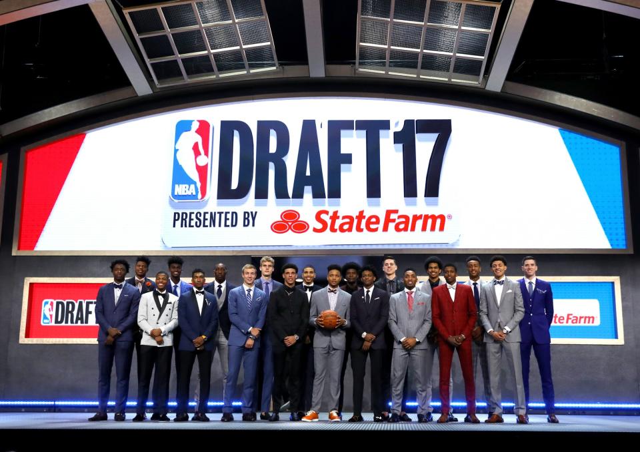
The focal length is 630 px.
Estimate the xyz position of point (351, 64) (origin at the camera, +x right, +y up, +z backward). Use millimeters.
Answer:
(517, 2691, -10539)

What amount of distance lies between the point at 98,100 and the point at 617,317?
9.07m

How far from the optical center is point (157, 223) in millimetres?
10359

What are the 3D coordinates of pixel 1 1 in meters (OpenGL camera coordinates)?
(-4.29, 3.02, -8.50)

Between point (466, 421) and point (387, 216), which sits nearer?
point (466, 421)

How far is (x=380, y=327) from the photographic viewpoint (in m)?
7.34

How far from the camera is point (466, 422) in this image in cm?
707

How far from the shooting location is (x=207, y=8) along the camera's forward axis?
9328mm

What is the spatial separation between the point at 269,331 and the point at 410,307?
5.58 feet

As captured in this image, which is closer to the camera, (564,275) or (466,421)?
(466,421)

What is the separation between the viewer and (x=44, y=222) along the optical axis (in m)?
10.5

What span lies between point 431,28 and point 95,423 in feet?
23.5

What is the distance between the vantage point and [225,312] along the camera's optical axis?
8.05m

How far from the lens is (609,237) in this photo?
10.0 meters

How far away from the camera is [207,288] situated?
8.24 m

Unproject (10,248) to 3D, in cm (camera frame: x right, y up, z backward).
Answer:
(-513, -38, -1046)

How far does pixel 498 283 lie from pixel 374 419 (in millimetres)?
2190

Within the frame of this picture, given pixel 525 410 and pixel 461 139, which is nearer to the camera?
pixel 525 410

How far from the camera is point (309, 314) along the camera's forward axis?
7656 millimetres

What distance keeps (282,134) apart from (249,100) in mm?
866

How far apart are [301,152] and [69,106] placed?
3.99m
